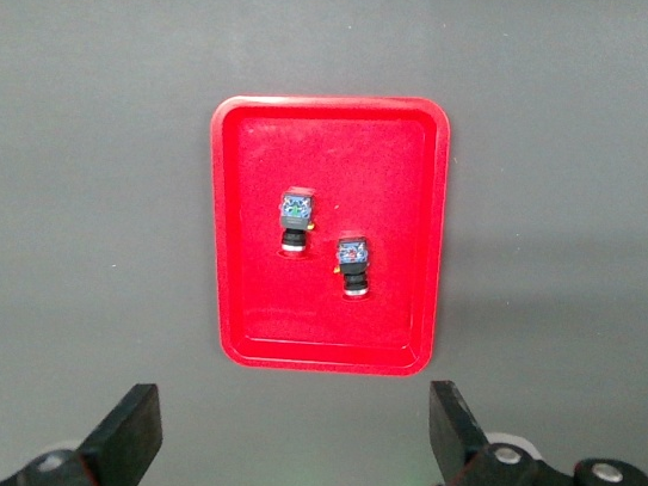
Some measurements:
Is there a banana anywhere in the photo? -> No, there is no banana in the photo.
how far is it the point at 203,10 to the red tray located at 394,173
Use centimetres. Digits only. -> 28.5
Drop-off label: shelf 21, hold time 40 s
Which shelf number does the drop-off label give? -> Shelf 21
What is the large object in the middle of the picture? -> It is a red rectangular tray with rounded corners.
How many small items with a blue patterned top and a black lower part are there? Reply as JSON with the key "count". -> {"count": 2}
